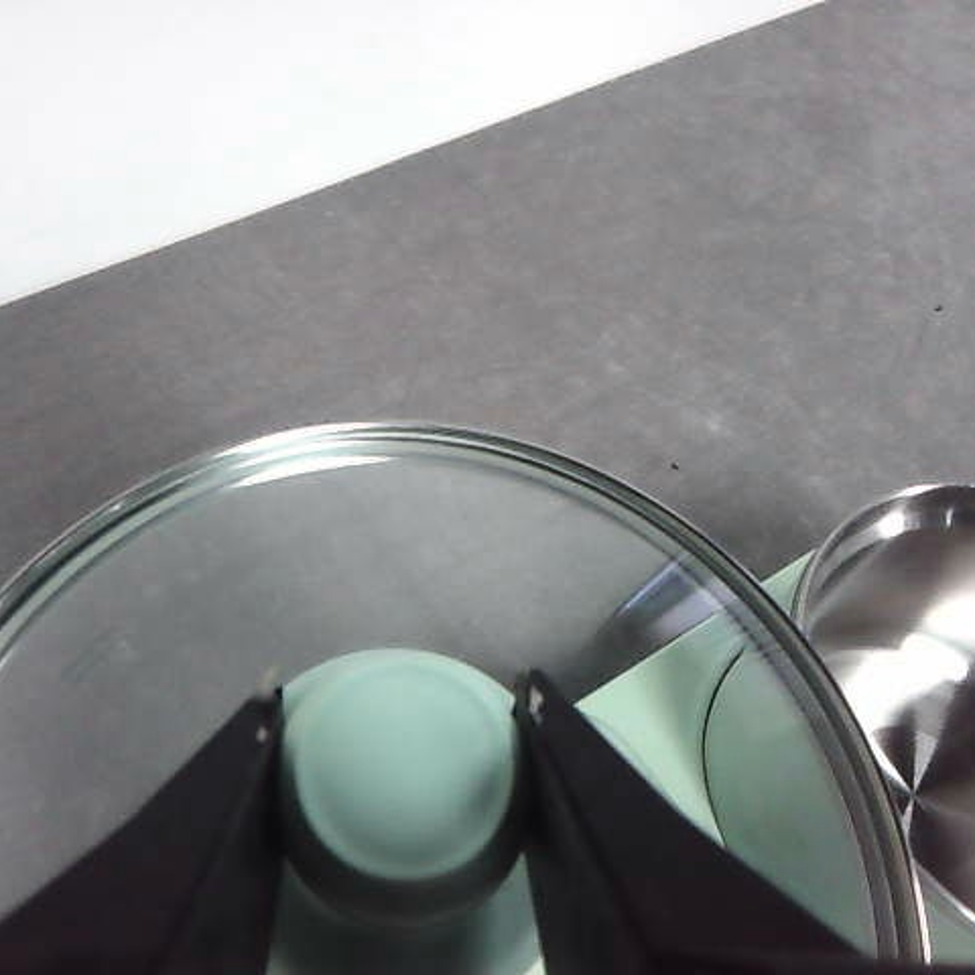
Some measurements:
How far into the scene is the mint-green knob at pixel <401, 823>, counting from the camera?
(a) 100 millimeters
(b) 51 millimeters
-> a
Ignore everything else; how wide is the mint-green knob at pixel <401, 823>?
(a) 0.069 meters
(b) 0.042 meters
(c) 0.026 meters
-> c
